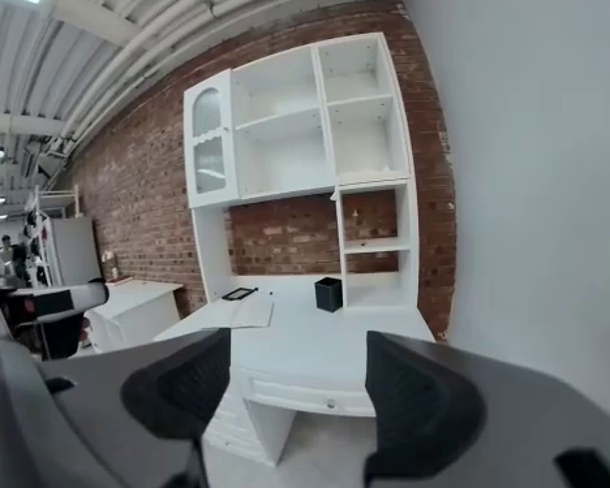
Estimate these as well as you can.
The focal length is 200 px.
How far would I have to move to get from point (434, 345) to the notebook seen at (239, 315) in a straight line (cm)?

88.6

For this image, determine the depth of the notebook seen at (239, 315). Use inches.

32.9

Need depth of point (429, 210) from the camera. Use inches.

36.6

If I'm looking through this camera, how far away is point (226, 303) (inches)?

38.2

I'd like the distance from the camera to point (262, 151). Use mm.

1009

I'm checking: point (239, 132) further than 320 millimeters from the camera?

yes

